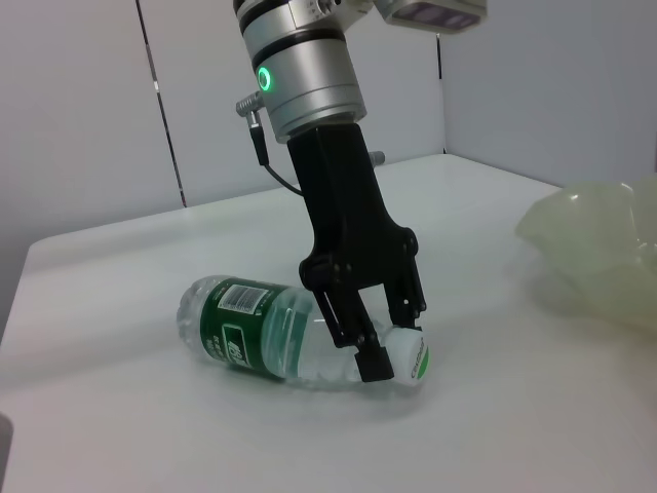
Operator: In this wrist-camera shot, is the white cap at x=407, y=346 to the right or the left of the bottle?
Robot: Right.
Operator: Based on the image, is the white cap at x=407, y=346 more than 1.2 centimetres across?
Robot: Yes.
